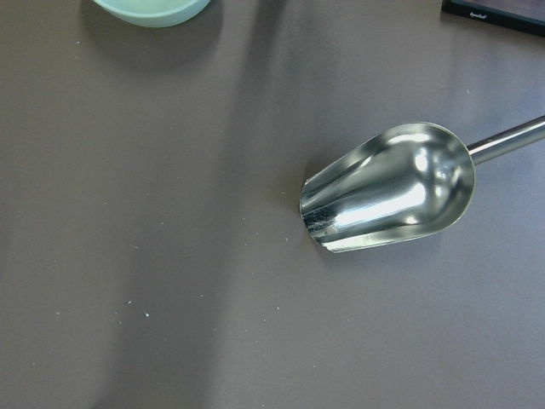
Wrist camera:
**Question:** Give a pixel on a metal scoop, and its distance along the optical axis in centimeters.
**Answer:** (388, 187), 34.4cm

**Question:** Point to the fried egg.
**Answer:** I can't tell, because I don't see any fried egg.

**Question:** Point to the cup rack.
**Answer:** I can't see the cup rack here.

